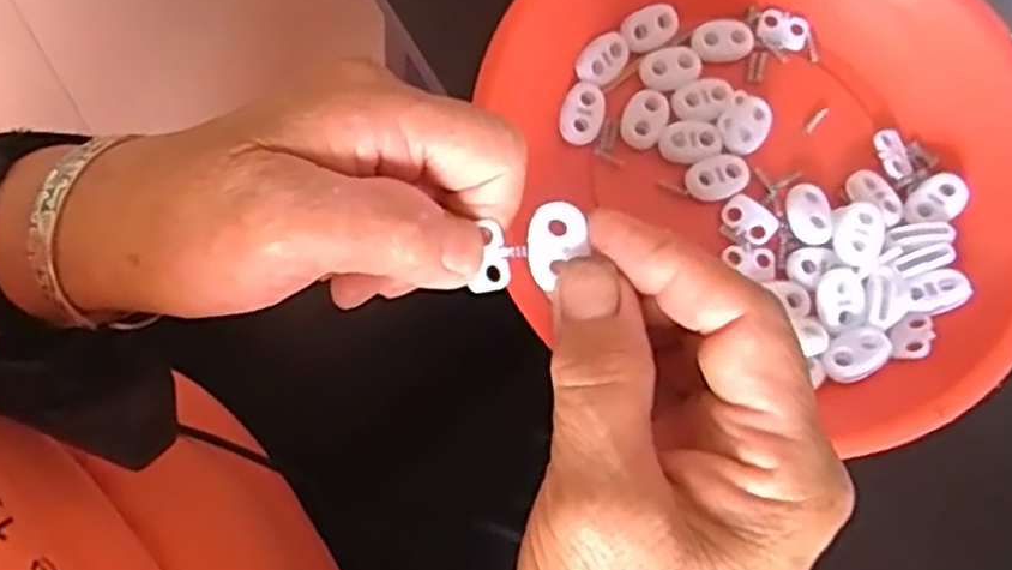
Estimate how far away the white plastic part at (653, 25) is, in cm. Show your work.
Edges: (624, 41), (678, 14)
True span ≈ 2.2 cm
Span in pixels = √((678 − 624)² + (41 − 14)²) = 60 px
Focal length ≈ 870 px
Distance = focal length × true span / span in pixels = 870 × 2.2 / 60 = 31.9 cm
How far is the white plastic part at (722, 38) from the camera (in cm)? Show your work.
Edges: (690, 41), (755, 41)
True span ≈ 2.4 cm
Span in pixels = 755 − 690 = 65 px
Distance = focal length × true span / span in pixels = 870 × 2.4 / 65 = 32.1 cm
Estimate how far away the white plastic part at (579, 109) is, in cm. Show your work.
Edges: (582, 81), (582, 146)
True span ≈ 2.3 cm
Span in pixels = 146 − 81 = 65 px
Distance = focal length × true span / span in pixels = 870 × 2.3 / 65 = 30.8 cm
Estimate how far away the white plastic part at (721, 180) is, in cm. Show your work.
Edges: (684, 177), (750, 177)
True span ≈ 2.3 cm
Span in pixels = 750 − 684 = 66 px
Distance = focal length × true span / span in pixels = 870 × 2.3 / 66 = 30.3 cm
